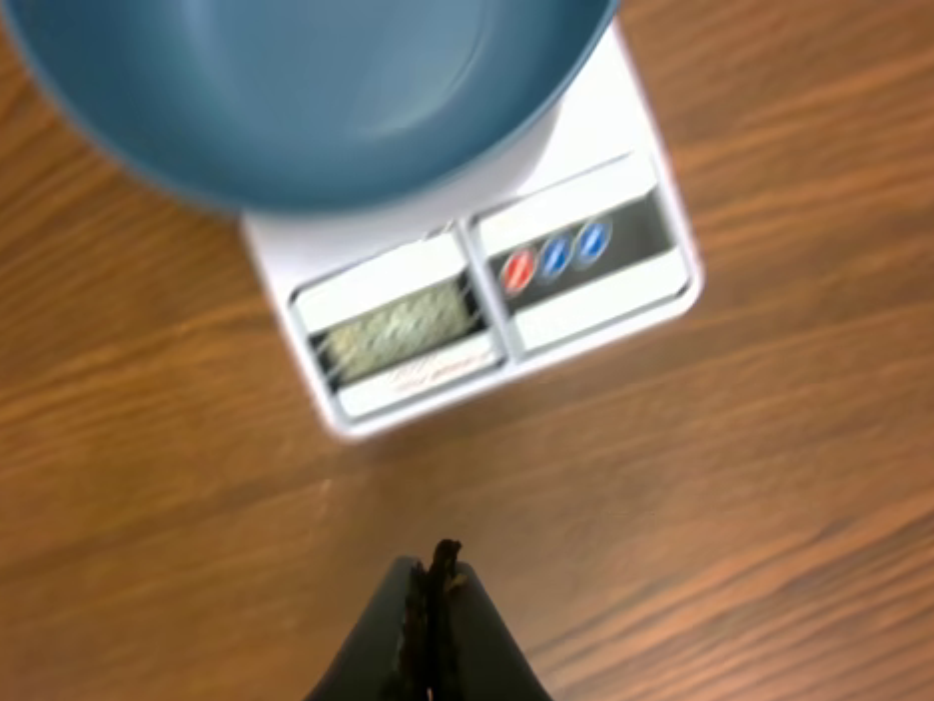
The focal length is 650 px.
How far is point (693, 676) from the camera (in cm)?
26.5
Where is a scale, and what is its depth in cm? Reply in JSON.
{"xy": [444, 290], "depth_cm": 24.2}
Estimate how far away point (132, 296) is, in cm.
27.0
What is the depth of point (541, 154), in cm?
23.3
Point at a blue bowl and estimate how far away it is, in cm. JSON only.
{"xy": [284, 106], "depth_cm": 22.8}
